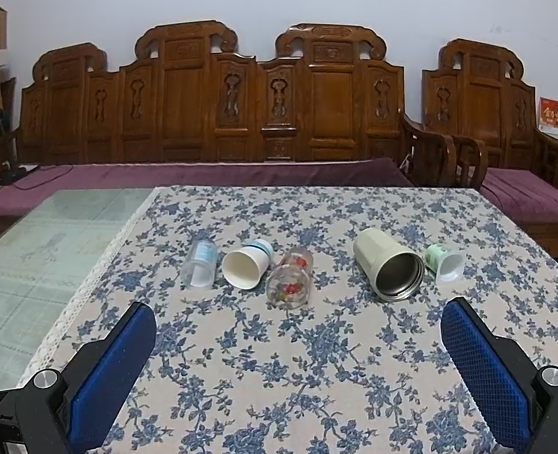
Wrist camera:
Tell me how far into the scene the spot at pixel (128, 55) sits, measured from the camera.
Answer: Approximately 5.1ft
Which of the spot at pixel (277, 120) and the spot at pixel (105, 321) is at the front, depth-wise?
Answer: The spot at pixel (105, 321)
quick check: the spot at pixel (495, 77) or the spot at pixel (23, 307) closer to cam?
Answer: The spot at pixel (23, 307)
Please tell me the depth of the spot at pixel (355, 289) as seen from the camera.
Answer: Approximately 1.9ft
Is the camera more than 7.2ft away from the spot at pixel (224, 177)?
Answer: No
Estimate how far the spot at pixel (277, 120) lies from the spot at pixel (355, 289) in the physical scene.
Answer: Approximately 3.8ft
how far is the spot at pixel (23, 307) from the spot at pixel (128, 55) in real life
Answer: Approximately 4.9ft
